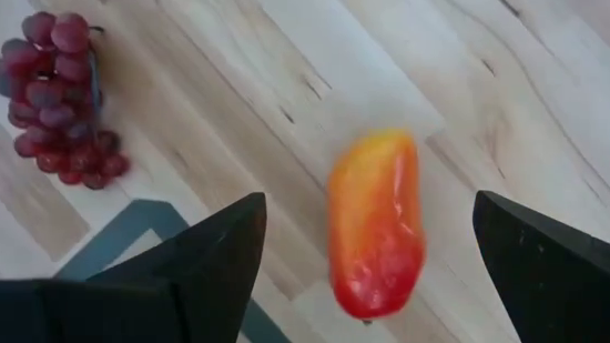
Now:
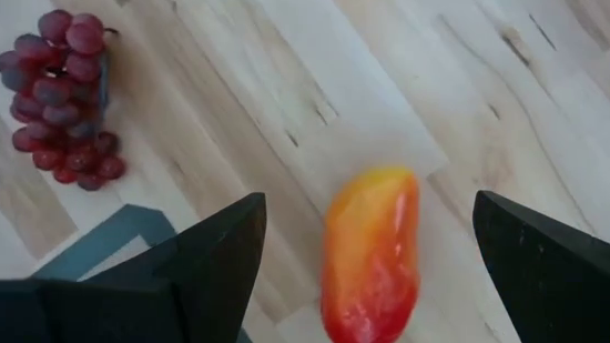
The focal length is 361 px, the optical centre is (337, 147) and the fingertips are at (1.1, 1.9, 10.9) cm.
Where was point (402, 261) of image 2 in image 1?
[403, 220]
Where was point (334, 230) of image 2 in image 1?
[335, 197]
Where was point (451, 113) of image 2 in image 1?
[445, 74]
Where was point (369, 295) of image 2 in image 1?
[374, 256]
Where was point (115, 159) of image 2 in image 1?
[118, 156]
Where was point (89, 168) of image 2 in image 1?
[92, 167]
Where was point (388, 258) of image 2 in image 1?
[390, 218]
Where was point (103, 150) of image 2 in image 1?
[105, 149]
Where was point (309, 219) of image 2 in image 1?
[311, 190]
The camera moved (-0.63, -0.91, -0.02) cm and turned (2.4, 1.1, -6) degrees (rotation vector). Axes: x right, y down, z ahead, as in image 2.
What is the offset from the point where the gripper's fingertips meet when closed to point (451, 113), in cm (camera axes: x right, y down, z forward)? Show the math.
Same point in image 1: (445, 74)
Lens distortion: small, but the point shifts too little to triangulate reliably
Estimated depth: about 25.2 cm
Right of the camera = (x - centre x) * depth / focal length = (451 - 337) * 25.2 / 361 = 8.0 cm
Down from the camera = (y - centre y) * depth / focal length = (113 - 147) * 25.2 / 361 = -2.4 cm
From the fingertips = (right, down, depth) - fingertips = (8.0, -2.4, 25.2) - (1.1, 1.9, 10.9) = (6.9, -4.3, 14.3) cm
Would closing now pinch that exact spot? no
